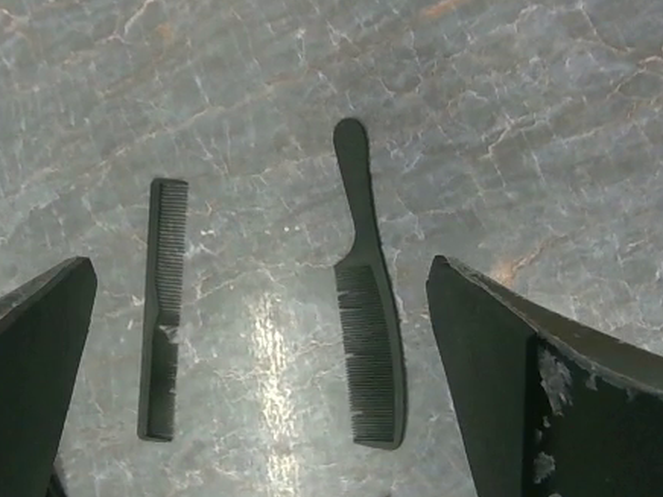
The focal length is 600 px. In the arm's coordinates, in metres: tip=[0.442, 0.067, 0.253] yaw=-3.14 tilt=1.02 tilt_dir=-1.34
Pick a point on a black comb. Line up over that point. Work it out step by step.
Black comb: at (367, 303)
Spot straight below the gripper: (394, 261)
Error right in the image ≈ -0.017 m
Error up in the image ≈ -0.026 m
Image right, in the arm's axes = (cos(yaw), sin(yaw)) = (cos(-3.14), sin(-3.14)) = (-1.000, -0.002)
Image up, in the arm's axes = (-sin(yaw), cos(yaw)) = (0.002, -1.000)
Move = error right × image right + error up × image up = -0.017 × (-1.000, -0.002) + (-0.026) × (0.002, -1.000) = (0.017, 0.026) m
Goal = tip + move = (0.442, 0.067) + (0.017, 0.026) = (0.459, 0.093) m
Distance to move = √(0.017² + 0.026²) = 0.031 m
Lined up before the move (within 0.02 m)? 0.031 ≥ 0.02, so no
